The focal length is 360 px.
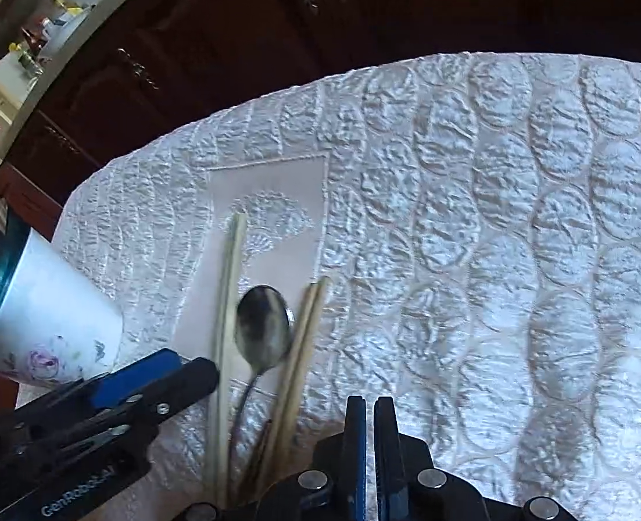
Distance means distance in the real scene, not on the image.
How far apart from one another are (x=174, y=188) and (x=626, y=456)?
0.322 meters

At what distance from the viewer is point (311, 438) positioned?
143mm

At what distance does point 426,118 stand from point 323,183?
2.55 inches

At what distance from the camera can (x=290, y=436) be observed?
0.148m

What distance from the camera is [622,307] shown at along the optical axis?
0.343 ft

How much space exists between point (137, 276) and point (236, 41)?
0.531 meters

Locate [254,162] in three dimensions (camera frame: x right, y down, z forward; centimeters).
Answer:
(-4.2, -6.3, 22.1)

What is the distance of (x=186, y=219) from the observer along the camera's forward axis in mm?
262

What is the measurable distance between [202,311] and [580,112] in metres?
0.233

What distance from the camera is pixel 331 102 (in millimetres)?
190

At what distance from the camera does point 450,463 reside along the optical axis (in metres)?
0.111

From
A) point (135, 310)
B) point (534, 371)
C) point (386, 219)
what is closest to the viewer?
point (534, 371)

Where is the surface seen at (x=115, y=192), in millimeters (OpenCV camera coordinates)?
(-209, -77, 320)

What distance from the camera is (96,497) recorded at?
88mm

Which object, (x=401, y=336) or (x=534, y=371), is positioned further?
(x=401, y=336)

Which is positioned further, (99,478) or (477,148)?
(477,148)

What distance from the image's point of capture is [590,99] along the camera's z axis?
11.8 cm

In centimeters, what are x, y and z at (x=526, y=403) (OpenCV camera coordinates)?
(7.7, 5.2, 11.0)

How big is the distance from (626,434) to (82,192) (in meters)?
0.528

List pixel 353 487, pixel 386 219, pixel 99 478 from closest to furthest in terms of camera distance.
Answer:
pixel 353 487 < pixel 99 478 < pixel 386 219

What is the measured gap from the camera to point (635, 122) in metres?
0.106

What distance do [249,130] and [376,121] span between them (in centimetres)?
9.0

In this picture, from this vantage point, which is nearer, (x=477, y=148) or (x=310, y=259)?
(x=477, y=148)
